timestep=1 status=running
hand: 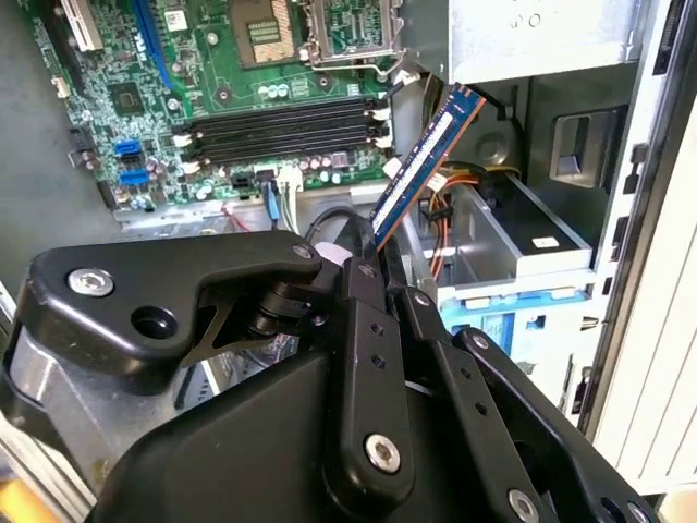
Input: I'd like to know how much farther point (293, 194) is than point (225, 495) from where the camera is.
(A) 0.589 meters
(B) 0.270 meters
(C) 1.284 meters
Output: B
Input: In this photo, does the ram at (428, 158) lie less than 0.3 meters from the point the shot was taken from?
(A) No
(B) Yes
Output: B
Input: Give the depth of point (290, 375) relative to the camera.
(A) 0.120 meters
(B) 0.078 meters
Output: B
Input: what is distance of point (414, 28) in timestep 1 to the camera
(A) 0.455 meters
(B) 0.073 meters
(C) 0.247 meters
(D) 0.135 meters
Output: C
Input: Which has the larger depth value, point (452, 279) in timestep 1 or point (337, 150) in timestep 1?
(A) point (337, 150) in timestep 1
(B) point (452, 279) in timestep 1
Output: B
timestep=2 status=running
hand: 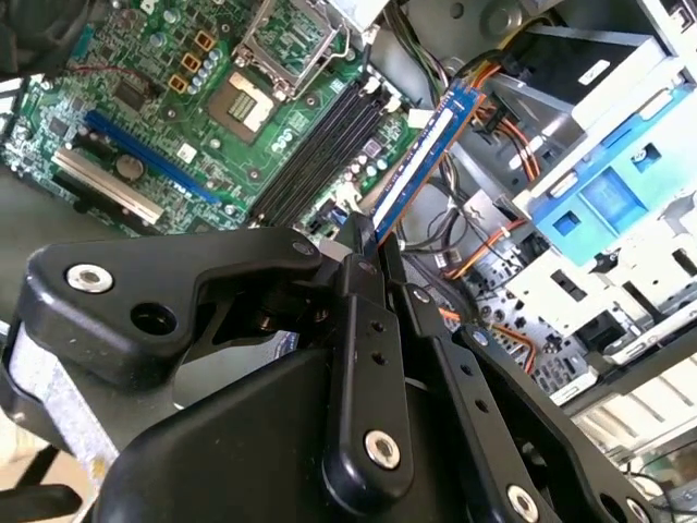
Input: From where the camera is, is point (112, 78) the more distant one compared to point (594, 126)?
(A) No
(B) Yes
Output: B
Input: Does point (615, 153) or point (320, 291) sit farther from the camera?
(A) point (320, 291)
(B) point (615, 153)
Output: B
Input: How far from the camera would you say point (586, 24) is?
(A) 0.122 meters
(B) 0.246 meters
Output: B
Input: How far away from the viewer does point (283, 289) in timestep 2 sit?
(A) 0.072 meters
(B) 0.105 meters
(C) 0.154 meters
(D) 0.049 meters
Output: B
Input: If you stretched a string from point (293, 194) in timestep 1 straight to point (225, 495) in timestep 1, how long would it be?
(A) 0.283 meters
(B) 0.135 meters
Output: A
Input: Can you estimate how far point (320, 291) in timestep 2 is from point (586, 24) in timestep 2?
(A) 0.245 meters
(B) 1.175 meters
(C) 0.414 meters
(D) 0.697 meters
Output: A
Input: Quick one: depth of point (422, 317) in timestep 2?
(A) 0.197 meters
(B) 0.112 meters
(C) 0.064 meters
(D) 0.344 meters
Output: B
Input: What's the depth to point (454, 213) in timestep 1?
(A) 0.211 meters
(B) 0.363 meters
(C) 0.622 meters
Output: B
